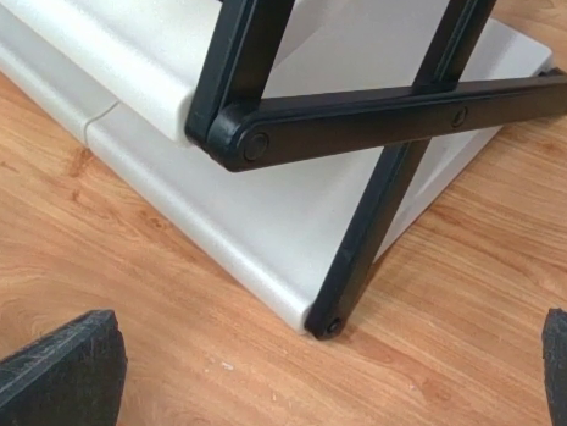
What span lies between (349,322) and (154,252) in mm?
149

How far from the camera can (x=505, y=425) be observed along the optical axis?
427mm

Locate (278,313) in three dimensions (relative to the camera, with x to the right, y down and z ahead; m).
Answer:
(-0.002, 0.062, 0.485)

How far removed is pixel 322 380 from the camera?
1.536 feet

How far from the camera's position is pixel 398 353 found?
46.4cm

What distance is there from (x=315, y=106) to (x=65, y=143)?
1.161ft

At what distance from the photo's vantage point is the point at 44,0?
34.5 cm

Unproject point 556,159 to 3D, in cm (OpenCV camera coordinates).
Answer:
(17.8, -3.5, 50.1)

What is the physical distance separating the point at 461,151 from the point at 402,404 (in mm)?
163

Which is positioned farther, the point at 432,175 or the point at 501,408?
the point at 432,175

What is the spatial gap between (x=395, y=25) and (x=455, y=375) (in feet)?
0.83

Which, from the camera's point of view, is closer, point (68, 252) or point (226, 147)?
point (226, 147)

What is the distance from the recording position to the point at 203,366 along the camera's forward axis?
49.2cm

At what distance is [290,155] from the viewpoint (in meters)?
0.31

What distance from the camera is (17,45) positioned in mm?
646

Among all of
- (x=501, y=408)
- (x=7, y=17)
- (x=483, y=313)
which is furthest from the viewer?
(x=7, y=17)

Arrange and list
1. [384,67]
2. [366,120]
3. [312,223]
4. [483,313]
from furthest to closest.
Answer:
1. [384,67]
2. [312,223]
3. [483,313]
4. [366,120]

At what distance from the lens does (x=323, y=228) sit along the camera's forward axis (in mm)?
490

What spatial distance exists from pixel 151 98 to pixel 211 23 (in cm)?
3.9

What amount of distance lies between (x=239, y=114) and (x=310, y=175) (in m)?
0.23

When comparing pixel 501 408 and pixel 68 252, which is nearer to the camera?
pixel 501 408

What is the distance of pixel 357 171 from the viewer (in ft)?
1.66

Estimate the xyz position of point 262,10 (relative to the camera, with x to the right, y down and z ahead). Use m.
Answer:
(-0.007, -0.070, 0.277)
